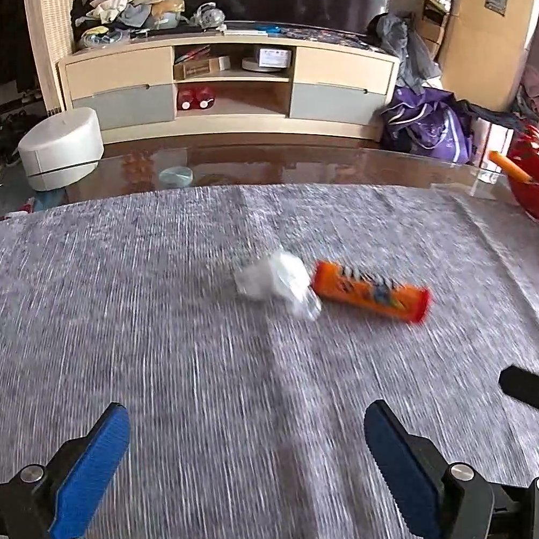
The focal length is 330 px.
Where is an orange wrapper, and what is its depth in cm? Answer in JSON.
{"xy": [346, 284], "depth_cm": 25.2}
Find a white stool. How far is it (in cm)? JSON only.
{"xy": [62, 148], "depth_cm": 86.3}
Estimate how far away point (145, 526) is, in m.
0.163
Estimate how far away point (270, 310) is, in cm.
26.2
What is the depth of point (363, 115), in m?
1.285
